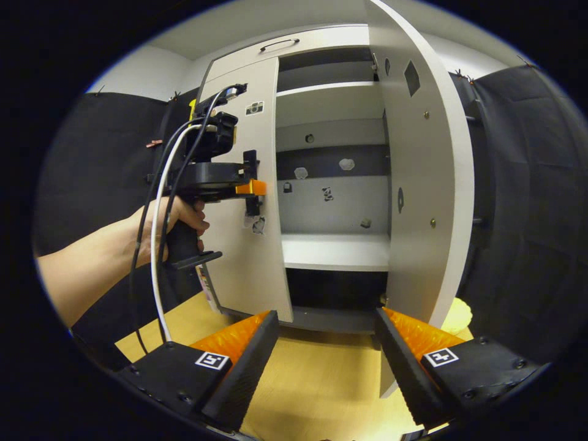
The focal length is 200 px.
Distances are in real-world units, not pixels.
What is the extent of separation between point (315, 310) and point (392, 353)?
1.584ft

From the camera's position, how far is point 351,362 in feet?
1.29

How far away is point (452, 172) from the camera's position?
86 mm

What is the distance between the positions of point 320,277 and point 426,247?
0.63 meters

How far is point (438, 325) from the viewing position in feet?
0.34

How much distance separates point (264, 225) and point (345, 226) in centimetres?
35.6

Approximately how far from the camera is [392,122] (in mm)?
260

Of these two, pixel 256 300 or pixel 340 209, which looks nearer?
pixel 256 300

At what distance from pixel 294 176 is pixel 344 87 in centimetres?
39.5

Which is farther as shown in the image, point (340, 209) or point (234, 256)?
point (340, 209)

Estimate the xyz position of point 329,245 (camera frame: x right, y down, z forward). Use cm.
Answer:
(9.8, 8.0, 53.0)

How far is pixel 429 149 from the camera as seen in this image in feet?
0.40

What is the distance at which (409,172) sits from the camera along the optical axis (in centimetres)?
19.5

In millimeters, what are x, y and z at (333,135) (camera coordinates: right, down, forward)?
(126, -335, 611)

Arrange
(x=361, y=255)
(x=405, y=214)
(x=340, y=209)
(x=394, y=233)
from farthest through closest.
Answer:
(x=340, y=209), (x=361, y=255), (x=394, y=233), (x=405, y=214)

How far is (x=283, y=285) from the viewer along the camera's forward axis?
1.446ft

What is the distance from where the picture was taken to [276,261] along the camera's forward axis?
427mm
